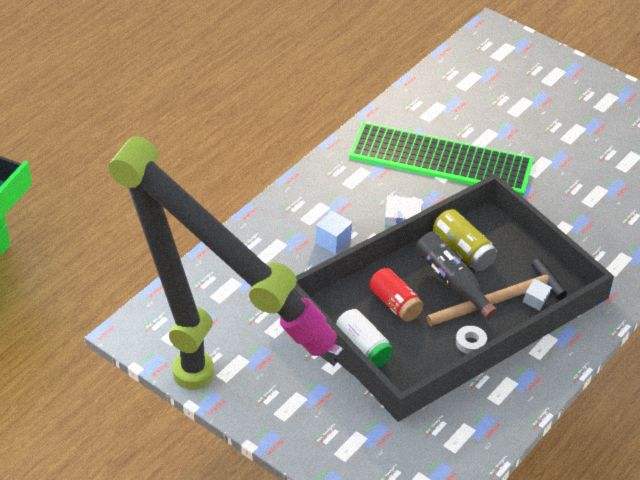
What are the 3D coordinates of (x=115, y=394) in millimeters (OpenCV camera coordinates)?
(-555, 419, 3965)

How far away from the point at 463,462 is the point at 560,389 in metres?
0.290

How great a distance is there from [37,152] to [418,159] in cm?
157.0

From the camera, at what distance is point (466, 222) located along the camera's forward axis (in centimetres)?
332.4

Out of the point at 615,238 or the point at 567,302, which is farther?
the point at 615,238

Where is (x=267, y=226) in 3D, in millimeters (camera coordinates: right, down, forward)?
(-122, -31, 3402)

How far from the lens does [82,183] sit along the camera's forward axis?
4537 millimetres

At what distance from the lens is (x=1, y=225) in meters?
4.246

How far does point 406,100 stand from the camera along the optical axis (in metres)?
3.728

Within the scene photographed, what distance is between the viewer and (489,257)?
3.291 meters

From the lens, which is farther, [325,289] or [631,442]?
[631,442]

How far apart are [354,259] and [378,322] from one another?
0.162 metres

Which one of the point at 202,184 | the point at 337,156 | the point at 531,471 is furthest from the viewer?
the point at 202,184

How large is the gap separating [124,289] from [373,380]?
139.0cm

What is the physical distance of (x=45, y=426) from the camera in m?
3.885

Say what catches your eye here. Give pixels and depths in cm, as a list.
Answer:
- keyboard [439, 157]: 355.5 cm

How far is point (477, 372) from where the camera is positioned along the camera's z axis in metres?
3.097

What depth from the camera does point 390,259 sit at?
10.934ft
